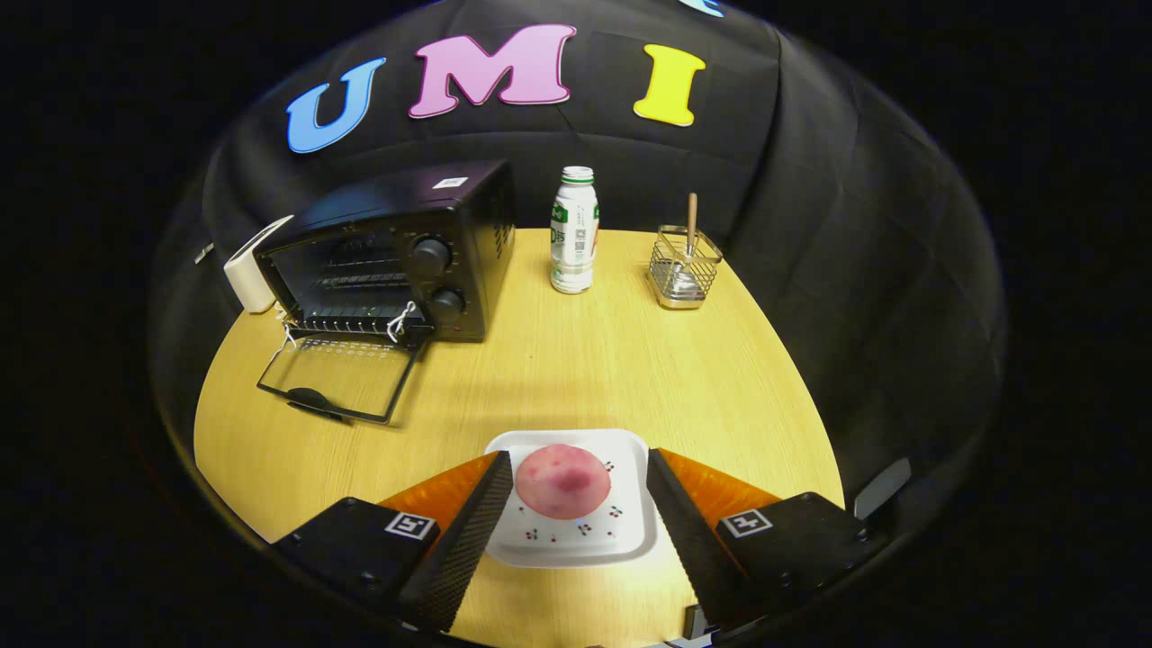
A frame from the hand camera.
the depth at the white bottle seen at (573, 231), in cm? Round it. ~36 cm
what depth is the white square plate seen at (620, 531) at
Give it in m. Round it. ~0.20 m
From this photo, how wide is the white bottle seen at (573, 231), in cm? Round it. ~6 cm
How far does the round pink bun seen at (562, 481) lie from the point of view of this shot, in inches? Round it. ~9 in
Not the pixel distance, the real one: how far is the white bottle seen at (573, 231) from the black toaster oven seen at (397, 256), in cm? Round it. ~22 cm
